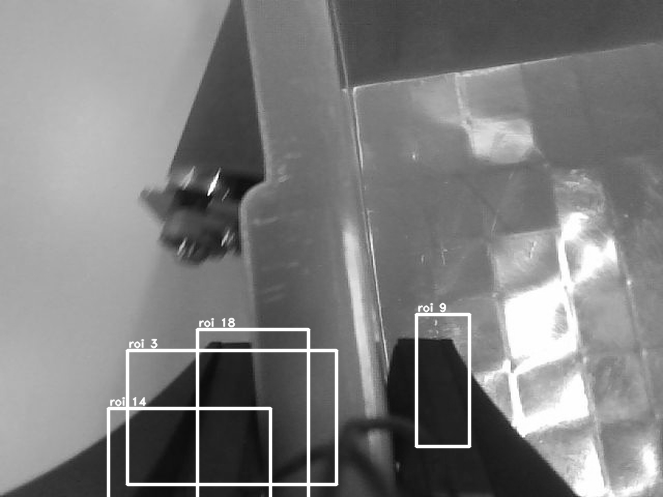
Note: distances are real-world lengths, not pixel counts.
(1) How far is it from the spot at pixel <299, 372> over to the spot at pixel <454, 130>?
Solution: 0.214 m
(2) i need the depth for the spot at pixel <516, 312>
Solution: 0.254 m
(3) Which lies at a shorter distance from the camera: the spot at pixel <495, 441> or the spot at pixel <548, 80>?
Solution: The spot at pixel <495, 441>
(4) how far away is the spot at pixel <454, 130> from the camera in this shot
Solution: 0.273 m
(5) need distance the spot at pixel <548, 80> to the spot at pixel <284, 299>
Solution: 0.244 m
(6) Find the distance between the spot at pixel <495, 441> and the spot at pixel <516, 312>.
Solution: 0.192 m
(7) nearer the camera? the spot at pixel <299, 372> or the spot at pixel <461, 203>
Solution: The spot at pixel <299, 372>
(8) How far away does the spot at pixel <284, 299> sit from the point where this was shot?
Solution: 0.091 m
